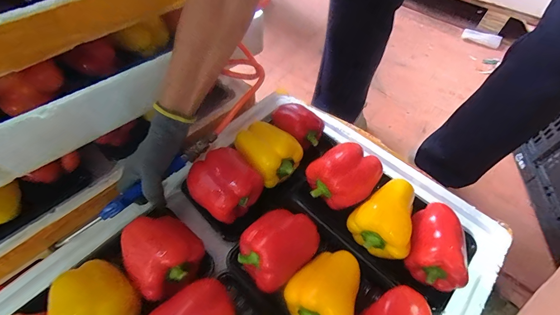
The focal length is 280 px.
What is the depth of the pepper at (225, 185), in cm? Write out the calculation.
Edges: (196, 161), (246, 212)
True size ≈ 10.6 cm
Size in pixels = √((246 - 196)² + (212 - 161)²) = 71 px
Distance = focal length · true size / size in pixels = 280 · 10.6 / 71 = 41.8 cm
